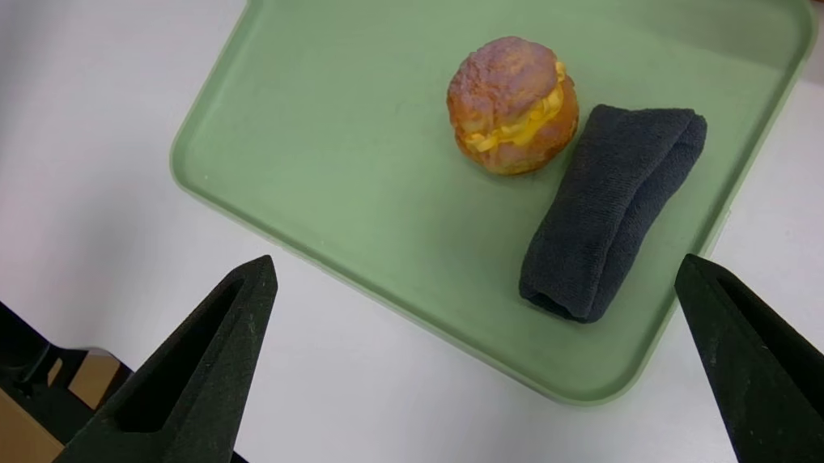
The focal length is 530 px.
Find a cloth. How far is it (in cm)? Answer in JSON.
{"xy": [639, 148], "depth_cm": 27.0}
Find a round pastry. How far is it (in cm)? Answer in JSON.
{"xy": [512, 106], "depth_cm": 28.8}
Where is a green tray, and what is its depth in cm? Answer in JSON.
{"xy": [315, 150], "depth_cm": 38.6}
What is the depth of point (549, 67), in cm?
29.1
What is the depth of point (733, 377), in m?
0.094
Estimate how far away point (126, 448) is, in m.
0.069
